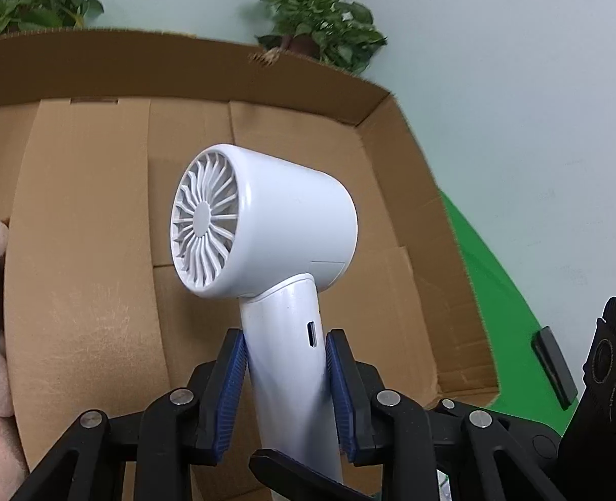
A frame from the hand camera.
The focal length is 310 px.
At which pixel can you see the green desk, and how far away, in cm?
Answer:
(x=505, y=279), 57.1 cm
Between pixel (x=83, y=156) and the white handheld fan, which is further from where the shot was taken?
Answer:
Pixel (x=83, y=156).
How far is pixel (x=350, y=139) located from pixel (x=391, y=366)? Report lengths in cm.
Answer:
26.0 cm.
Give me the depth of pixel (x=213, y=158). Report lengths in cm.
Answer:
10.3 cm.
